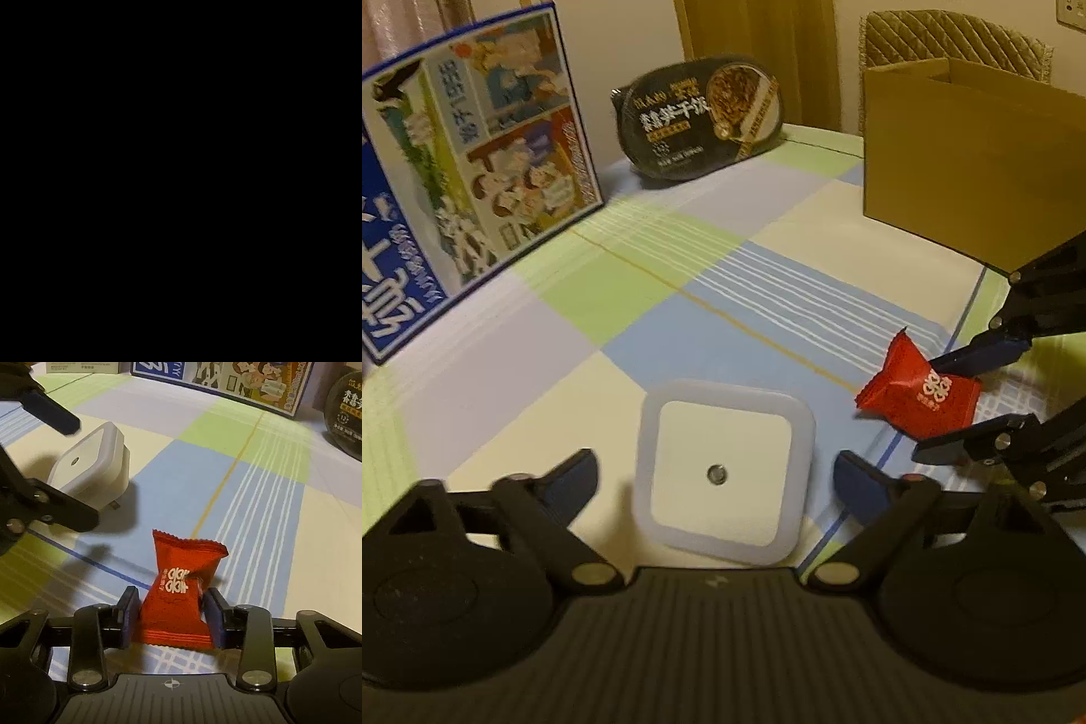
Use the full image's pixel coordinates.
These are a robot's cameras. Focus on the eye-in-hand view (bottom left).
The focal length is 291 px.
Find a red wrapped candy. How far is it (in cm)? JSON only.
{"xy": [176, 594], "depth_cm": 14.7}
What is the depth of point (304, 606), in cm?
17.4
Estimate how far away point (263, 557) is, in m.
0.201
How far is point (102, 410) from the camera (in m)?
0.336
